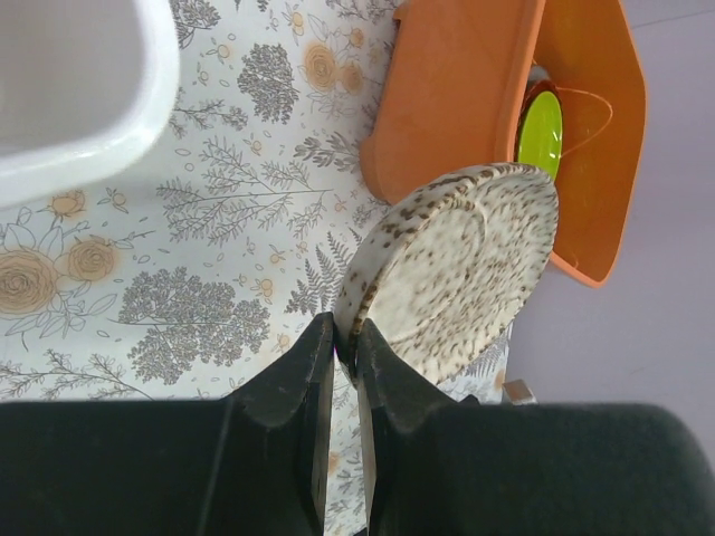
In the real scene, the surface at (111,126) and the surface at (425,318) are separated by 136 mm, point to point.
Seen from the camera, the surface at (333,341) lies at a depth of 138 mm.
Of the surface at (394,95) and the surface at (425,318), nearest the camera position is the surface at (425,318).
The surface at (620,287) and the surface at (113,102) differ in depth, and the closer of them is the surface at (113,102).
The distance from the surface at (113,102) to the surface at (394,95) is 319 mm.
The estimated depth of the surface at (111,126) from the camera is 129 mm.
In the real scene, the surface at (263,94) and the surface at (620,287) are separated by 644 mm, point to point.
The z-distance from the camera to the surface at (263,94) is 353 mm.
